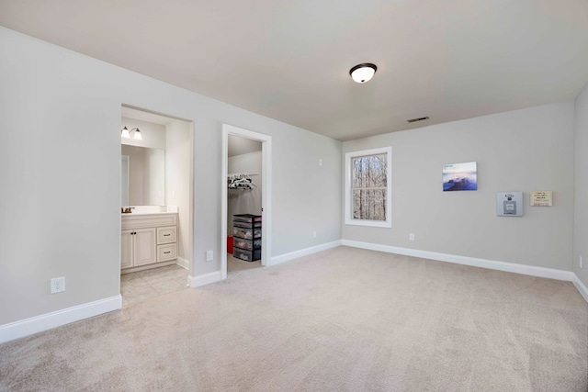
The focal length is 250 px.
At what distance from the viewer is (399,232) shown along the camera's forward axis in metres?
4.79

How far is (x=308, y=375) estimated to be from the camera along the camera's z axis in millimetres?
1554

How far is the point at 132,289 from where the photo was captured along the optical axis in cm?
296

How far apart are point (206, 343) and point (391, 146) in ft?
14.9

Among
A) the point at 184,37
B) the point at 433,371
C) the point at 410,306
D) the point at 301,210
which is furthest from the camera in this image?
the point at 301,210

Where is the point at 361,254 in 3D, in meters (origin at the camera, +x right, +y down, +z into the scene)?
(1.29, 1.12, 4.69)

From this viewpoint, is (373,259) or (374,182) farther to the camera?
(374,182)

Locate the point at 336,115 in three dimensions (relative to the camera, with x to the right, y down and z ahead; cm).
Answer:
(67, -127, 386)

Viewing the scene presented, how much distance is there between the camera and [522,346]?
1.84 m

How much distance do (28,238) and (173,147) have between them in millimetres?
2412

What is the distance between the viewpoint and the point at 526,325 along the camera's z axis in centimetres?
214

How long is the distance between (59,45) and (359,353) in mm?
3546

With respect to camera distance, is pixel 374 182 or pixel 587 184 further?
pixel 374 182

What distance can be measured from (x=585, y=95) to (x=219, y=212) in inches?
182

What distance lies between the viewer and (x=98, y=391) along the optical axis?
1408 mm

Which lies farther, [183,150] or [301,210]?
[301,210]

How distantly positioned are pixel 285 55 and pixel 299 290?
8.32 ft

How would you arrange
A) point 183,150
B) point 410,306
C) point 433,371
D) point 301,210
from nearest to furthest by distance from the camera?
point 433,371 → point 410,306 → point 183,150 → point 301,210

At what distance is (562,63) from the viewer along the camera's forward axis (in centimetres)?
238

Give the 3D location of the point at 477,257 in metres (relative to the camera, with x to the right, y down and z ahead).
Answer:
(2.96, 1.00, 3.96)

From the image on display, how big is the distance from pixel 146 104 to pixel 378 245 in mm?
4577

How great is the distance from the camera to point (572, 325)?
2.13m

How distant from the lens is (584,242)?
2814 millimetres
